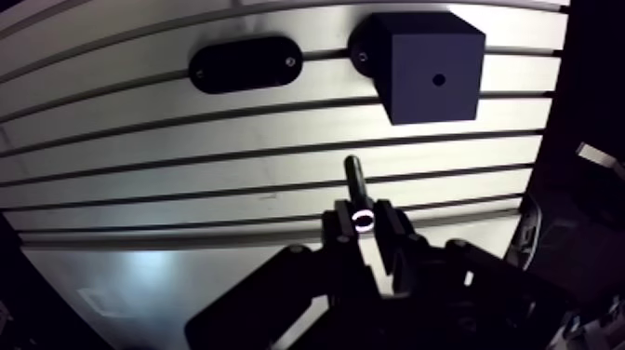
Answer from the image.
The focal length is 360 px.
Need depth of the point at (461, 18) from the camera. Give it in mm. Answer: Along the camera's viewing axis, the point at (461, 18) is 256 millimeters out.
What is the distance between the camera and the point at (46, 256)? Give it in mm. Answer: The estimated depth of the point at (46, 256) from the camera is 481 millimeters.
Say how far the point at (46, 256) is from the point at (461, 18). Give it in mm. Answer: In the real scene, the point at (46, 256) and the point at (461, 18) are separated by 663 millimeters, point to point.
